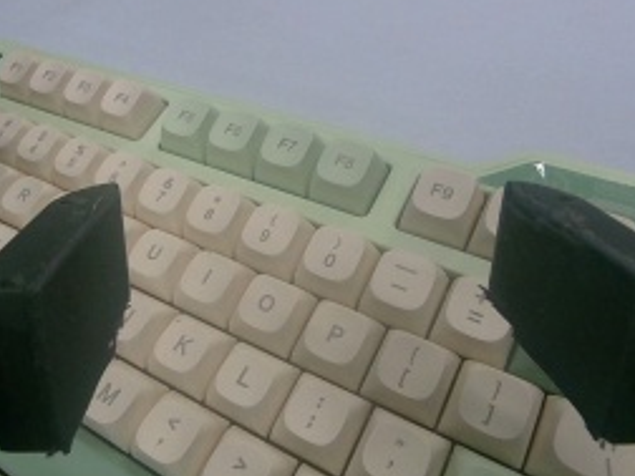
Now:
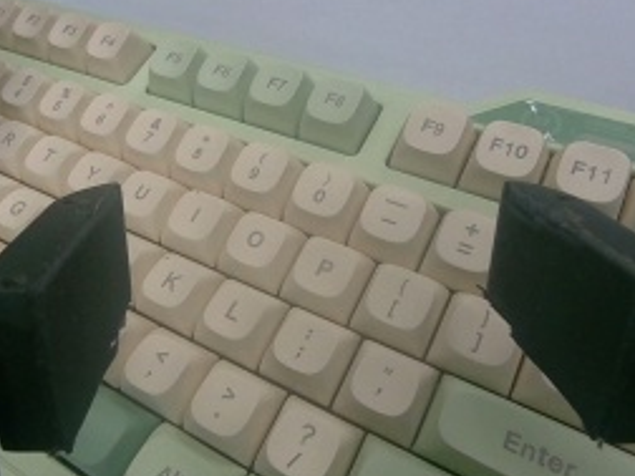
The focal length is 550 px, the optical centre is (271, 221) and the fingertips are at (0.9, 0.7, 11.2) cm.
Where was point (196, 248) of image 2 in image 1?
[208, 311]
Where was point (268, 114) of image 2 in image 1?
[278, 174]
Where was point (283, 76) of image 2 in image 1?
[293, 137]
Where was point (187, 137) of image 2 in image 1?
[199, 197]
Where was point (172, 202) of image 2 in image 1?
[185, 263]
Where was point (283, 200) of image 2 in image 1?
[294, 263]
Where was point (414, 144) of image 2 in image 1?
[423, 208]
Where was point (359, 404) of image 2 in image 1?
out of view
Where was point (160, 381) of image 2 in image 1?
[171, 449]
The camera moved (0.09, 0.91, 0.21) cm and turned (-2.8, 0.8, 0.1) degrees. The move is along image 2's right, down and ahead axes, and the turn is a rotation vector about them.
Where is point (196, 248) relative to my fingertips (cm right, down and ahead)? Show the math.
Match in image 1: (208, 311)
Lens distortion: small
Corrected for the turn = (208, 311) rotated by (2.8, -0.8, -0.1) degrees = (201, 284)
Disparity in y = 284 - 248 = 36 px
Pixels from centre = 284 - 221 = 63 px
Depth = (focal length × move down - pixels from centre × move ahead) / disparity = (550 × 0.91 - 63 × 0.21) / 36 = (500.5 - 13.23) / 36 = 487.27 / 36 = 13.5 cm
Right of the camera = (x - centre x) × depth / focal length = (196 - 271) × 13.5 / 550 = -1.8 cm
Down from the camera = (y - centre y) × depth / focal length = (248 - 221) × 13.5 / 550 = 0.7 cm
From the fingertips = (right, down, depth) - fingertips = (-1.8, 0.7, 13.5) - (0.9, 0.7, 11.2) = (-2.7, 0.0, 2.3) cm
Between the fingers? no
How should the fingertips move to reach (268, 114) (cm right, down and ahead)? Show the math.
Match in image 1: (278, 174)
Lens distortion: small
Corrected for the turn = (278, 174) rotated by (2.8, -0.8, -0.1) degrees = (270, 147)
Disparity in y = 147 - 114 = 33 px
Pixels from centre = 147 - 221 = -74 px
Depth = (focal length × move down - pixels from centre × move ahead) / disparity = (550 × 0.91 - (-74) × 0.21) / 33 = (500.5 - (-15.54)) / 33 = 516.04 / 33 = 15.6 cm
Right of the camera = (x - centre x) × depth / focal length = (268 - 271) × 15.6 / 550 = -0.1 cm
Down from the camera = (y - centre y) × depth / focal length = (114 - 221) × 15.6 / 550 = -3.0 cm
From the fingertips = (right, down, depth) - fingertips = (-0.1, -3.0, 15.6) - (0.9, 0.7, 11.2) = (-1.0, -3.7, 4.4) cm
Between the fingers? no
